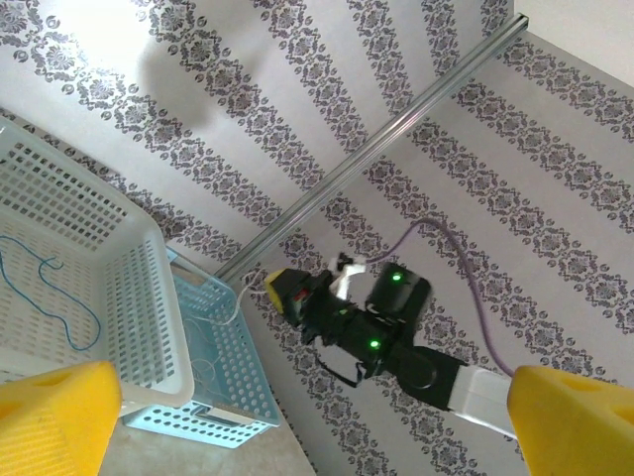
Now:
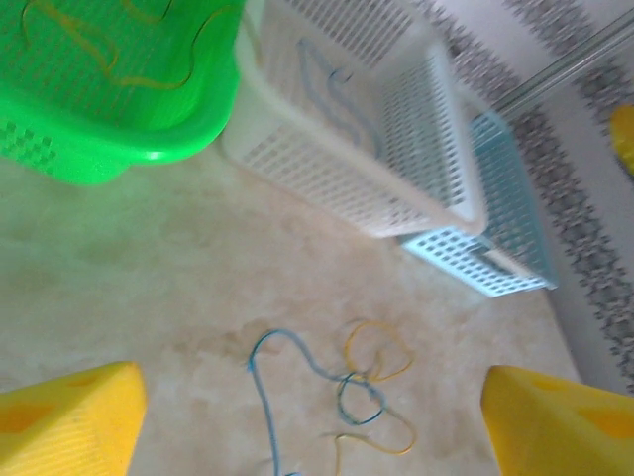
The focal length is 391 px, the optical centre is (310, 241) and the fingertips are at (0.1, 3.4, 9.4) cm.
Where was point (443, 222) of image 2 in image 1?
[151, 400]
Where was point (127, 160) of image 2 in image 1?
out of view
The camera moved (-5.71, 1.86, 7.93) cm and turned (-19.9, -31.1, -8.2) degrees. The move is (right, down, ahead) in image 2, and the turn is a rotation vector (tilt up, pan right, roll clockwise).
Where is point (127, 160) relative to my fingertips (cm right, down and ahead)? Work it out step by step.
Same point in image 1: out of view, so can't triangulate
Depth ≈ 17.4 cm
Right of the camera = (x - centre x) × depth / focal length = (127 - 310) × 17.4 / 391 = -8.1 cm
Down from the camera = (y - centre y) × depth / focal length = (160 - 241) × 17.4 / 391 = -3.6 cm
From the fingertips = (right, down, depth) - fingertips = (-8.1, -3.6, 17.4) - (0.1, 3.4, 9.4) = (-8.2, -7.0, 8.0) cm
Is that point where the fingertips would close? no
